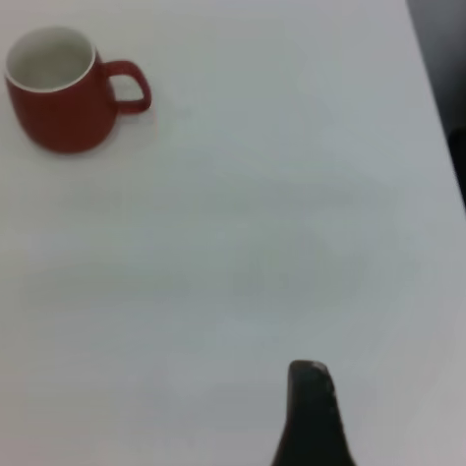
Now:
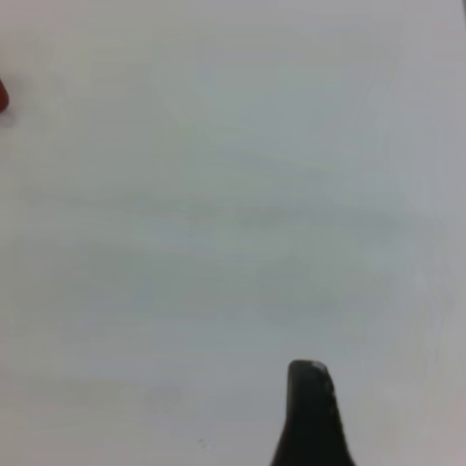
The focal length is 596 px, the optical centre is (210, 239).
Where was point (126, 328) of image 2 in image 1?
[102, 341]
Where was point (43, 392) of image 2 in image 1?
[27, 415]
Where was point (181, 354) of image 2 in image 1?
[160, 359]
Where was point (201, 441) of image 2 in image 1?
[189, 443]
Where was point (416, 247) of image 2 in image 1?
[379, 224]
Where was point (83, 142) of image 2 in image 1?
[38, 158]
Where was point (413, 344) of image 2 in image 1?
[386, 320]
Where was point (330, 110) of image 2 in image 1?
[281, 98]
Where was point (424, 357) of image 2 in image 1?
[397, 331]
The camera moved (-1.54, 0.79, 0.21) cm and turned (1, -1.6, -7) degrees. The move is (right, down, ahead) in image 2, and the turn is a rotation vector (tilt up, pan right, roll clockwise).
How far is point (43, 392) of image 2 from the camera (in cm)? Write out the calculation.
In image 1: (27, 415)
Lens distortion: small
With the camera's turn undone = (27, 415) rotated by (-1, 1.6, 7) degrees = (24, 402)
Disparity in x = 24 - 43 = -19 px
Pixels from centre = 24 - 210 = -186 px
Depth = (focal length * move right - pixels from centre * move ahead) / disparity = (596 * (-1.54) - (-186) * 0.21) / (-19) = (-917.84 - (-39.06)) / (-19) = -878.78 / (-19) = 46.3 cm
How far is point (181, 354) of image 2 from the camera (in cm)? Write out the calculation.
In image 1: (160, 359)
Lens distortion: small
With the camera's turn undone = (160, 359) rotated by (-1, 1.6, 7) degrees = (162, 364)
Disparity in x = 162 - 181 = -19 px
Pixels from centre = 162 - 210 = -48 px
Depth = (focal length * move right - pixels from centre * move ahead) / disparity = (596 * (-1.54) - (-48) * 0.21) / (-19) = (-917.84 - (-10.08)) / (-19) = -907.76 / (-19) = 47.8 cm
